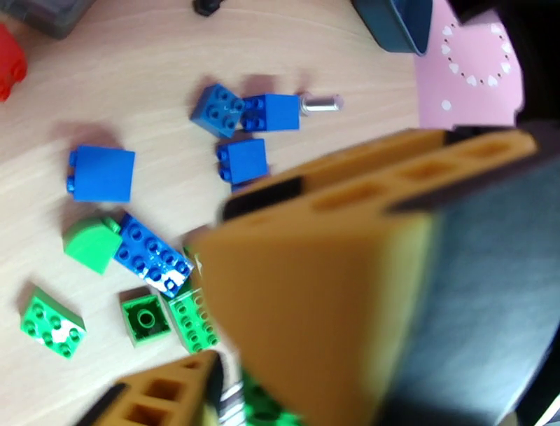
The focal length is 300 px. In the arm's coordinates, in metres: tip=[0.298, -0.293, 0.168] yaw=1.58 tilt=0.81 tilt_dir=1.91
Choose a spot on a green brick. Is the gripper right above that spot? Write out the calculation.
Green brick: pixel (47, 321)
Where the gripper would land: (143, 255)
Error right in the image ≈ -0.084 m
Error up in the image ≈ -0.032 m
Image right, in the arm's axes = (cos(yaw), sin(yaw)) = (cos(1.58), sin(1.58)) = (-0.009, 1.000)
Image up, in the arm's axes = (-sin(yaw), cos(yaw)) = (-1.000, -0.009)
Move = error right × image right + error up × image up = -0.084 × (-0.009, 1.000) + (-0.032) × (-1.000, -0.009) = (0.033, -0.084) m
New position = tip + move = (0.298, -0.293) + (0.033, -0.084) = (0.331, -0.377) m
Length of the move = √(0.033² + (-0.084)²) = 0.090 m
Lined up (within 0.02 m)? 0.090 ≥ 0.02, so no
